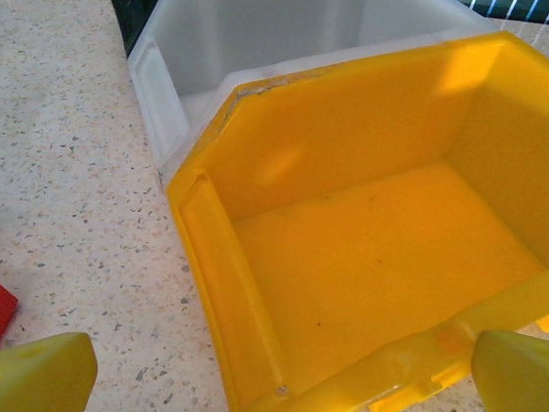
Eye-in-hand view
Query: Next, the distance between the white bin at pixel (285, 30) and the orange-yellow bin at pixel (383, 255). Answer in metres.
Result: Somewhere around 0.175 metres.
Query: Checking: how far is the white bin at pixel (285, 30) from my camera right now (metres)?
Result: The camera is 0.271 metres from the white bin at pixel (285, 30).
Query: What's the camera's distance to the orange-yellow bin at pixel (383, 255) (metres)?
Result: 0.195 metres from the camera.
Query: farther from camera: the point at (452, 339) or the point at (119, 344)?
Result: It would be the point at (119, 344).
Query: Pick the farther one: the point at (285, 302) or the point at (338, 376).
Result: My answer is the point at (285, 302).
